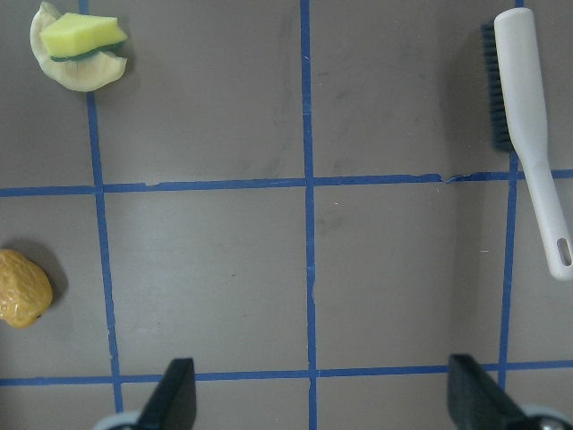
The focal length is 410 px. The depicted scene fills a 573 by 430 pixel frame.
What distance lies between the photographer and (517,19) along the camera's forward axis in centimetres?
40.7

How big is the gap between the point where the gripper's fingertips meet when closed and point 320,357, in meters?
0.38

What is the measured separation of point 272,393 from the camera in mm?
520

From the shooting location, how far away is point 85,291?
1.644 feet

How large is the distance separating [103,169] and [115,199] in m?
0.04

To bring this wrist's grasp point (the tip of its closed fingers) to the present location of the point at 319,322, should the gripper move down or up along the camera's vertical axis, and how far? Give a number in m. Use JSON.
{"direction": "down", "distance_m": 0.074}

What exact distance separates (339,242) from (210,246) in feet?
0.50

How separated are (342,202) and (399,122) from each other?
0.369ft

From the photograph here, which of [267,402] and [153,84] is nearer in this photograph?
[153,84]

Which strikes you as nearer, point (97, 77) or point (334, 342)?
point (97, 77)

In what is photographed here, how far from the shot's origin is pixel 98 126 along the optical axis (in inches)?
18.62

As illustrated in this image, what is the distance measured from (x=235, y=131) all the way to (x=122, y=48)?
6.12 inches

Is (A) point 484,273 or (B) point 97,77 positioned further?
(A) point 484,273

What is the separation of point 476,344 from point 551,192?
0.21 m

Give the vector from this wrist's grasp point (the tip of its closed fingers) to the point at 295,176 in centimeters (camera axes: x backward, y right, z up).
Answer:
(-32.2, -0.7, 10.1)

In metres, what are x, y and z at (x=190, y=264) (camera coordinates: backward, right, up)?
(-0.496, -0.122, -0.063)

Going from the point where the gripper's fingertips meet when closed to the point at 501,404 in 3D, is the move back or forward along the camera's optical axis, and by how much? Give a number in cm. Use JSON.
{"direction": "back", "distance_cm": 4.8}

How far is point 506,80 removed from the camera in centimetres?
41.9

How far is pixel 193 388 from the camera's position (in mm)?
146

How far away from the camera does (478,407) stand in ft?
0.40

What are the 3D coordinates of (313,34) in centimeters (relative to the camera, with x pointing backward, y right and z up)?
(-45.8, 2.4, 19.7)

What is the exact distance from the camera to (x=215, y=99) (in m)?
0.47

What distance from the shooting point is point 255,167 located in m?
0.48

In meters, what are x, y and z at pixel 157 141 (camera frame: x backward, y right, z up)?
(-0.475, -0.155, 0.082)

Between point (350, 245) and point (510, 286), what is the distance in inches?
7.97
